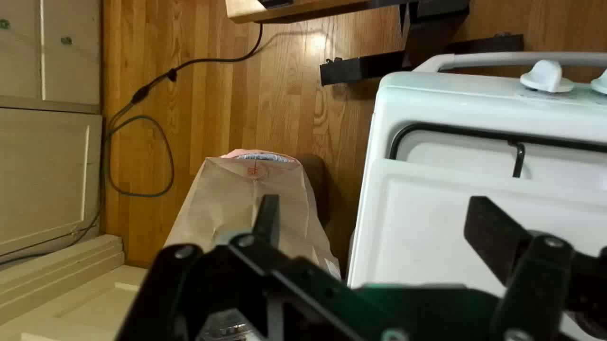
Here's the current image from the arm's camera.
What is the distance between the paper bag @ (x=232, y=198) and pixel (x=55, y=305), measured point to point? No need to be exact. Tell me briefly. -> Looks like 4 feet.
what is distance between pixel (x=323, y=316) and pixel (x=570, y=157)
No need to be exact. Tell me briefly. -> About 1 foot.
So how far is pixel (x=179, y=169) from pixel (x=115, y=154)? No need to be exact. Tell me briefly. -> Looks like 1 foot.
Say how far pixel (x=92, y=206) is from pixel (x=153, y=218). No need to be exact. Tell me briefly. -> It's about 1 foot.
